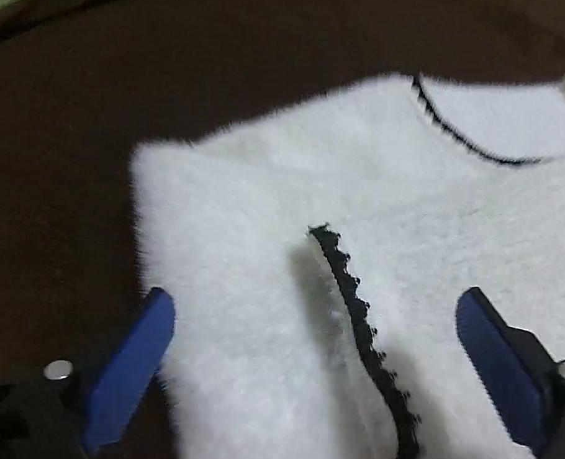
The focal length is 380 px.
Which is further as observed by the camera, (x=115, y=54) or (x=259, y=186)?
(x=115, y=54)

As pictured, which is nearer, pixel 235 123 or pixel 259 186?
pixel 259 186

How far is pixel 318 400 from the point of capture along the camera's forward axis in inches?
5.37

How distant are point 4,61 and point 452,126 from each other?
0.656 meters

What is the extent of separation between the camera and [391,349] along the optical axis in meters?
0.143

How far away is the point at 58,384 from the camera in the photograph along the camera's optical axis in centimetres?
6.7

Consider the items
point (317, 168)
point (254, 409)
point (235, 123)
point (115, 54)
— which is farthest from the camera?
point (115, 54)

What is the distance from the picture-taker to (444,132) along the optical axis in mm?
225

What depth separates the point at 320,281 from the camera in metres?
0.169

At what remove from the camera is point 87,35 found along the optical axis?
443 mm

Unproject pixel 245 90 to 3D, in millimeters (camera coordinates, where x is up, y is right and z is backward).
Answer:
(112, -31, -296)

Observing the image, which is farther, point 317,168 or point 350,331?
point 317,168

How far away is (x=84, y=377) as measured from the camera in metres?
0.072

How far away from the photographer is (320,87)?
285 millimetres

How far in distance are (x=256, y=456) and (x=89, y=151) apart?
0.843ft

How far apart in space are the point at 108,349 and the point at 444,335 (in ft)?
0.410

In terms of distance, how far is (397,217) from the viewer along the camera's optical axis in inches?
7.37

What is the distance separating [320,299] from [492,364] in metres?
0.089

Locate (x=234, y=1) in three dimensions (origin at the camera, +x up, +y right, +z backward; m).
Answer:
(0.289, -0.067, -0.425)

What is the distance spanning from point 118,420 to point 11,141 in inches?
14.04

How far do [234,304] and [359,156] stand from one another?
0.114 meters

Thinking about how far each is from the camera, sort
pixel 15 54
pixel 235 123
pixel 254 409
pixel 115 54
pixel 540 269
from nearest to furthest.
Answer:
1. pixel 254 409
2. pixel 540 269
3. pixel 235 123
4. pixel 115 54
5. pixel 15 54

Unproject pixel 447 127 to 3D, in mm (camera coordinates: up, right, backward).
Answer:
(65, 108, -227)
